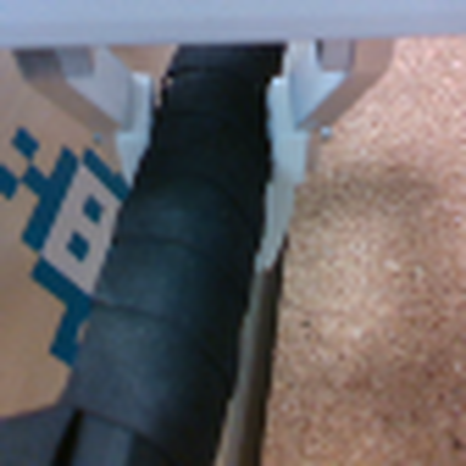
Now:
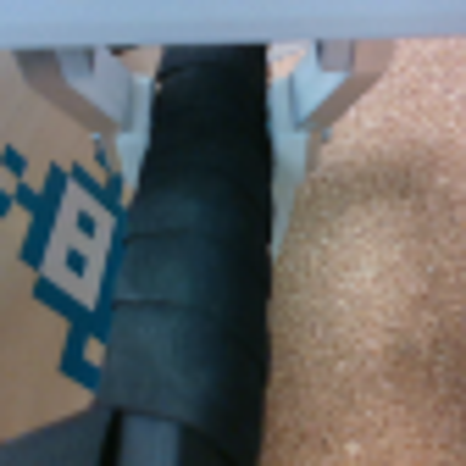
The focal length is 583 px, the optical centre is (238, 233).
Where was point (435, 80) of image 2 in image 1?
out of view
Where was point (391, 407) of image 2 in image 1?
out of view
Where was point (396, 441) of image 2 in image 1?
out of view
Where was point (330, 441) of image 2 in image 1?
out of view
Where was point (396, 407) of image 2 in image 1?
out of view
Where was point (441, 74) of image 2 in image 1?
out of view
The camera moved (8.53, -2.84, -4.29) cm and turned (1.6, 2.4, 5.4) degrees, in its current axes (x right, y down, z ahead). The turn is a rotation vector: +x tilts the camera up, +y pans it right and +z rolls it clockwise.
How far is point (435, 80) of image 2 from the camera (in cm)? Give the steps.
Same point in image 1: out of view, so can't triangulate
Depth ≈ 35.0 cm
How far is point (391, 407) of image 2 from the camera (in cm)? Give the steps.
Same point in image 1: out of view, so can't triangulate
Depth ≈ 24.3 cm
